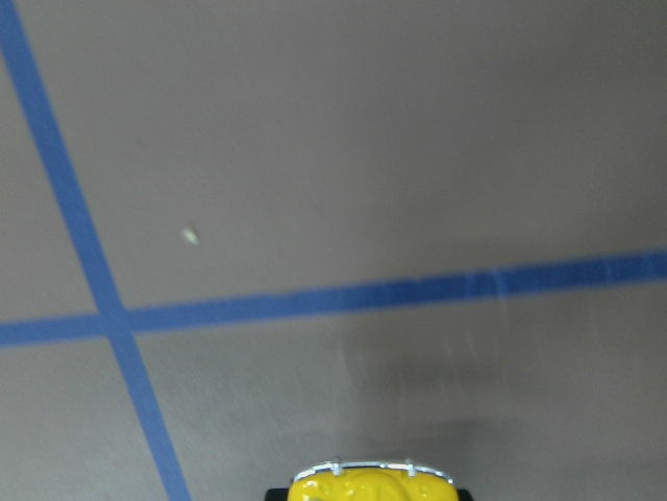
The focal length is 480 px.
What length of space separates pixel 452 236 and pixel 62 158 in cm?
13.2

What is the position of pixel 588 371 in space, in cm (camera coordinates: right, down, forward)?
(8.9, 4.1, 16.9)

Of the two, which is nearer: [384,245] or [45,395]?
[384,245]

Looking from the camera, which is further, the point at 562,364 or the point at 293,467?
the point at 293,467

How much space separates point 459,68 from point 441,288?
70 mm

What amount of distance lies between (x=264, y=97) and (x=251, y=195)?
3.1 centimetres

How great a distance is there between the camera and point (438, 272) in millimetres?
162

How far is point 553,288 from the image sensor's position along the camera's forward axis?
0.526 feet

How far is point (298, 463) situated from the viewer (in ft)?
0.64

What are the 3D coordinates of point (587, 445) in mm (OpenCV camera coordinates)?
(95, 72, 180)

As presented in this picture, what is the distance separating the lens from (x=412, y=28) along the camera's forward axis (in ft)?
0.45

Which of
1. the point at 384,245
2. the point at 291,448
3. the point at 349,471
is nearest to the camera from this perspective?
the point at 349,471

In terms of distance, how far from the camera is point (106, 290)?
17.7cm

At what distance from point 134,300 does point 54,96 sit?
0.07 meters

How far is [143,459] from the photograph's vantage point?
20.3 cm

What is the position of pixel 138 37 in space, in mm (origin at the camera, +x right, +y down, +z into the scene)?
(-59, -65, 145)

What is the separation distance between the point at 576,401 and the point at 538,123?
0.10 metres

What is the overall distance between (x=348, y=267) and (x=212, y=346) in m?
0.06

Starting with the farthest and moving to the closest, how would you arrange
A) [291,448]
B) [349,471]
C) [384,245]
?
1. [291,448]
2. [384,245]
3. [349,471]

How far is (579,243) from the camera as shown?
0.505 feet

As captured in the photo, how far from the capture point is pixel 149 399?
19.2 centimetres

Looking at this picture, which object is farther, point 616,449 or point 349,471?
point 616,449

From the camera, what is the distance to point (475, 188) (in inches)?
5.96
